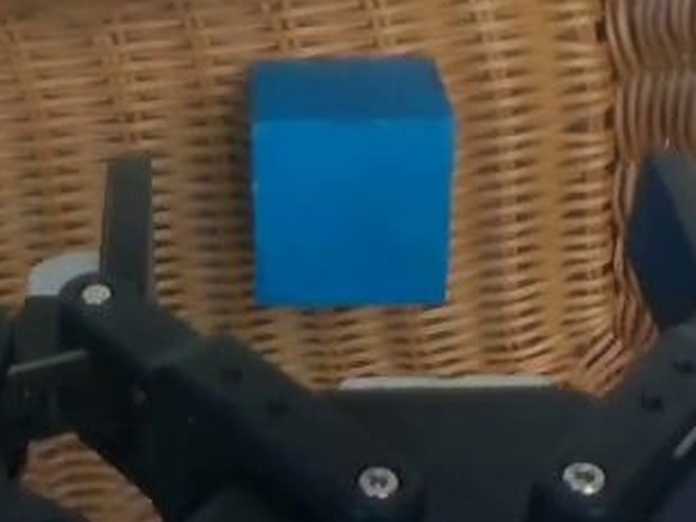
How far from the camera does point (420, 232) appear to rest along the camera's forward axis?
1.138ft

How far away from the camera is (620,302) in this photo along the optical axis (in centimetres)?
42.1

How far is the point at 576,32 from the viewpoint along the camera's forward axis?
38.4 centimetres

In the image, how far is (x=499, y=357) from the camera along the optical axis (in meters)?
0.43

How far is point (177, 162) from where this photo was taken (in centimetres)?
38.9

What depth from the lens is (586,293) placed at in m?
0.42

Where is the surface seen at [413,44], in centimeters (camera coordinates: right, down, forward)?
(1.7, -5.8, 38.1)

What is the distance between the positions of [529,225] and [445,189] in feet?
0.24

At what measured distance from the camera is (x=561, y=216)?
0.41m

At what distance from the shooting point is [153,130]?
385mm

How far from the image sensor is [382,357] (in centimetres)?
42.5

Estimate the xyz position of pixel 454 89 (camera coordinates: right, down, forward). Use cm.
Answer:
(2.9, -4.7, 38.8)

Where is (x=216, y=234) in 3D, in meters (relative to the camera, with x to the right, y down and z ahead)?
(-0.038, -0.008, 0.400)

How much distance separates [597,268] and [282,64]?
0.374 feet
